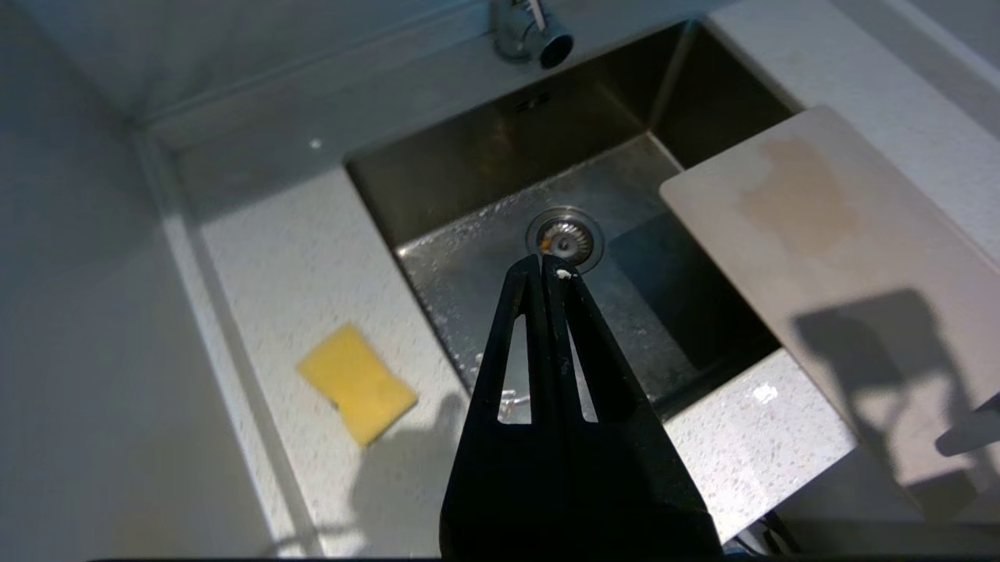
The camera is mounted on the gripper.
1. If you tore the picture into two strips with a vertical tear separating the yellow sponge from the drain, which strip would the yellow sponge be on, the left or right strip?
left
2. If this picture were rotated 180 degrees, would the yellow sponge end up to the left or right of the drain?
right
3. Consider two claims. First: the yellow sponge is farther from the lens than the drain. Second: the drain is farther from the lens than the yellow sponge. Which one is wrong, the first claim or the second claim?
the first claim
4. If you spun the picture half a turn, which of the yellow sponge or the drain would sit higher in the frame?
the yellow sponge
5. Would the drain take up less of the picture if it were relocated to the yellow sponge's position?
no
